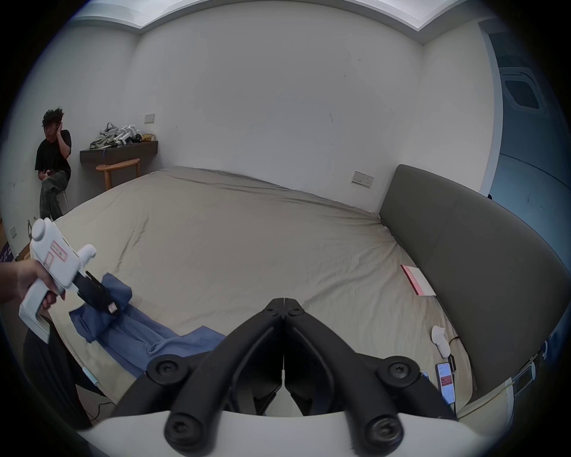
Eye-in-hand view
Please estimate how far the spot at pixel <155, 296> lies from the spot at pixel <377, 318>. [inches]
Around 25.5 in
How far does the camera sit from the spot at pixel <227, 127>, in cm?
Around 119.0 cm
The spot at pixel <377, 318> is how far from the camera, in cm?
Around 43.1 cm
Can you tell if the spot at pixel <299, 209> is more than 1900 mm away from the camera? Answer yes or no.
No
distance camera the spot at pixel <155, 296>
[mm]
Around 329 mm
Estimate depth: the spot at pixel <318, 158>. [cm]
Around 124.5 cm
